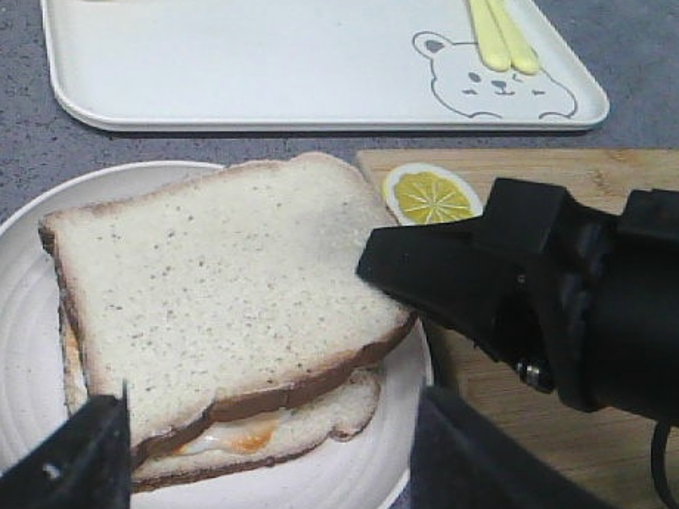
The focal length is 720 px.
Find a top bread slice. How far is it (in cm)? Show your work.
Position in the image: (216, 300)
Edge pixels: (79, 343), (357, 259)
Apparent size = √((357 − 79)² + (343 − 259)²) = 290 px
Physical size ≈ 11.2 cm
Depth = focal length × physical size ÷ apparent size = 720 × 11.2 ÷ 290 = 27.8 cm
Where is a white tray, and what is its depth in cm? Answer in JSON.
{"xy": [226, 39], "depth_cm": 47.1}
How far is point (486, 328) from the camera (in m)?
0.230
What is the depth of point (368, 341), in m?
0.271
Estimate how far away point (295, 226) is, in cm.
29.9
